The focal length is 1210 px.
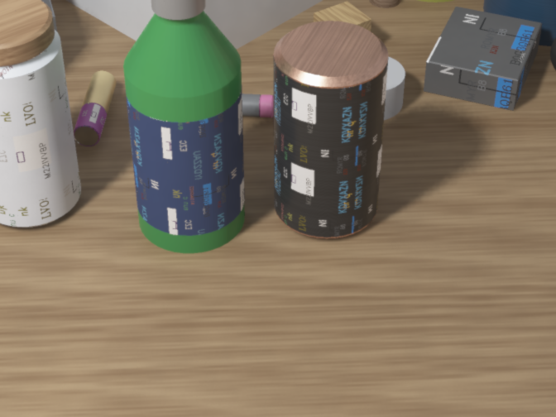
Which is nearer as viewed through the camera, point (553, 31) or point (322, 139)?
point (322, 139)

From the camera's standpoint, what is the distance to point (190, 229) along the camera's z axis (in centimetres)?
72.8

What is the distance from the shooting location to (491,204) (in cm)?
77.6

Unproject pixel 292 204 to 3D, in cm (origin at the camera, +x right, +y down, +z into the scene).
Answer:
(0.9, -0.2, 73.8)

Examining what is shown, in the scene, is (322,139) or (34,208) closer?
(322,139)

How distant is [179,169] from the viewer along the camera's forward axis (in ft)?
2.286

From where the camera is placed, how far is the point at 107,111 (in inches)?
33.07

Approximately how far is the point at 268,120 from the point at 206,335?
207mm

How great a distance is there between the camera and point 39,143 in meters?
0.714

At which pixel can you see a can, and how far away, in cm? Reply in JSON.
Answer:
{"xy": [328, 127], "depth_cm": 68.9}

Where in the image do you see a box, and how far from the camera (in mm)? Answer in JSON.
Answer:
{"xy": [482, 58], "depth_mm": 854}

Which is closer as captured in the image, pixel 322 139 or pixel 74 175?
pixel 322 139

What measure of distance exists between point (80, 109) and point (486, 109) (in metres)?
0.287

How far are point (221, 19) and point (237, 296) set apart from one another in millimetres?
255

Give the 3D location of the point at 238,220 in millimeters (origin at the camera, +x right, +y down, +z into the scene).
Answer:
(-24, 7, 748)

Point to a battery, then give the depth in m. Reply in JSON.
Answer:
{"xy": [94, 108], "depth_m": 0.824}

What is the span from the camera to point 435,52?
85.9 cm

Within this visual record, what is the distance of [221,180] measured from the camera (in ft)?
2.337

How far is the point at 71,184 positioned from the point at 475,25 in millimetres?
326

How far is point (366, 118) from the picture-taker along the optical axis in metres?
0.694
